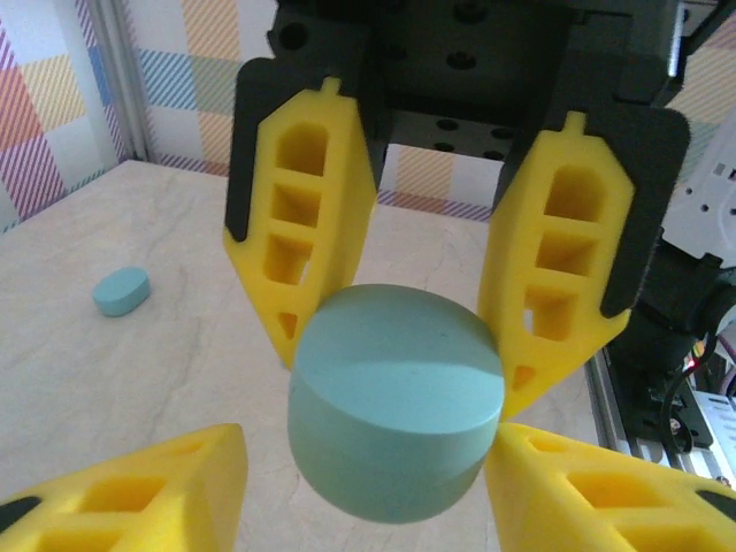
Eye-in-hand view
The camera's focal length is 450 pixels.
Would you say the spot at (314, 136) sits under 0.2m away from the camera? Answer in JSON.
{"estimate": true}

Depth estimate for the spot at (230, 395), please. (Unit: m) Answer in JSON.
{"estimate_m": 0.397}

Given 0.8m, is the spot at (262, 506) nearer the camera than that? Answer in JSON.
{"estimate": true}

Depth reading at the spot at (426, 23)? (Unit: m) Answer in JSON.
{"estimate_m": 0.093}

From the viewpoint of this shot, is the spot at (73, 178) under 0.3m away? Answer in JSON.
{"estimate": false}

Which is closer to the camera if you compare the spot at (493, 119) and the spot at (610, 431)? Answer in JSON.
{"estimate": "spot at (493, 119)"}

